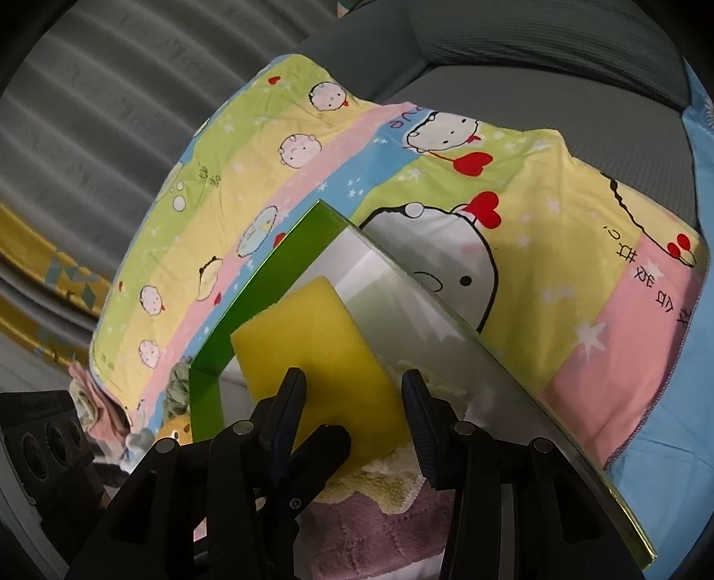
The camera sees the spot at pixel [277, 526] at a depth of 66 millimetres.
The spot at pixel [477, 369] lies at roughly 142 millimetres from the camera.
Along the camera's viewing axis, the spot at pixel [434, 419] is 80 millimetres out.
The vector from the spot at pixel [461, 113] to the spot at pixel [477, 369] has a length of 332 millimetres.
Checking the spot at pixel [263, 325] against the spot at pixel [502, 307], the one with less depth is the spot at pixel [263, 325].
